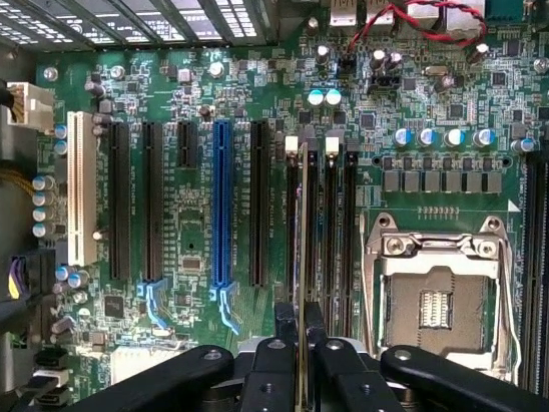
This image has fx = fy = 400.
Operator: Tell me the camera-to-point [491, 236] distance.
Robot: 20.6 centimetres
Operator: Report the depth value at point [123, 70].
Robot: 22.3 centimetres
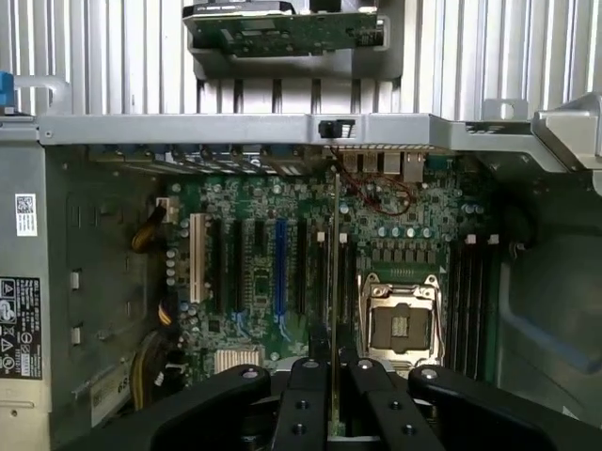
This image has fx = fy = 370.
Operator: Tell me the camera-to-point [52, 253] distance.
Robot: 22.5 centimetres
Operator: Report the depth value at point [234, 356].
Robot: 36.6 centimetres
